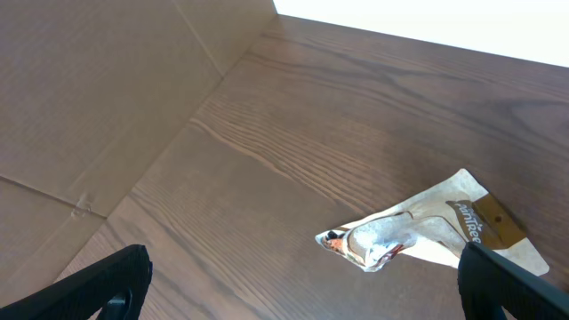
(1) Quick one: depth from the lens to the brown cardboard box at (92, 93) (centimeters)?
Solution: 45.5 cm
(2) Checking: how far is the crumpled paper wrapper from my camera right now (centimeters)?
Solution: 32.6 cm
